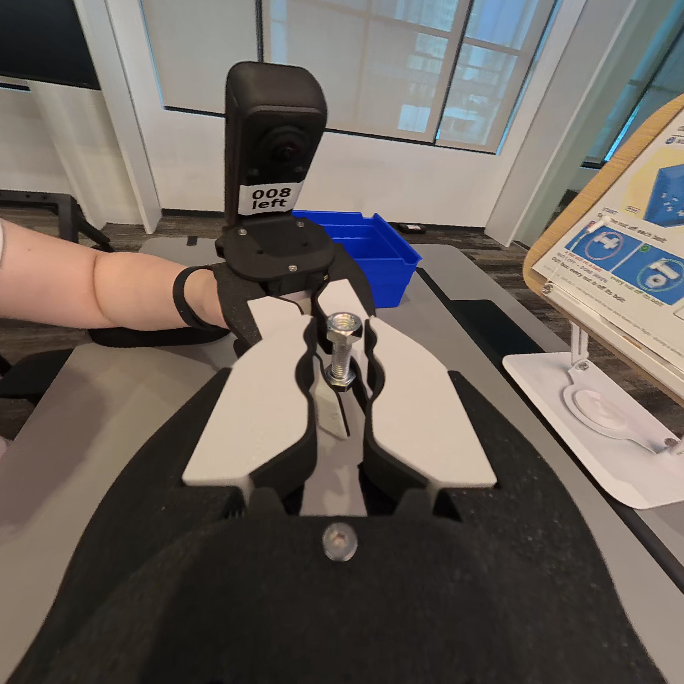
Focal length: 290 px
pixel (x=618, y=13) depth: 203 cm
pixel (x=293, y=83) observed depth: 13 cm
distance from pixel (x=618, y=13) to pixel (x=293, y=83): 352 cm
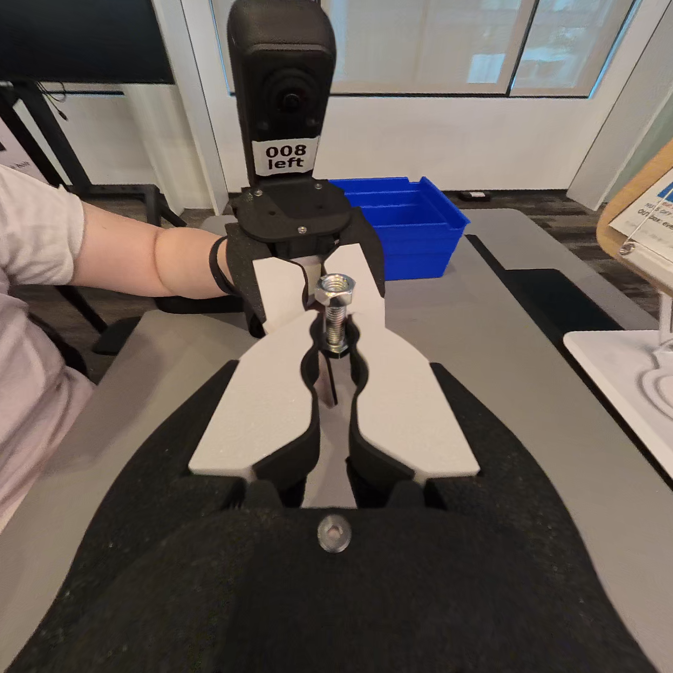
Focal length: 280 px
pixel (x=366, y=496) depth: 25 cm
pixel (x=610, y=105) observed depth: 237 cm
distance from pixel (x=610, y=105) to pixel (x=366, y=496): 374 cm
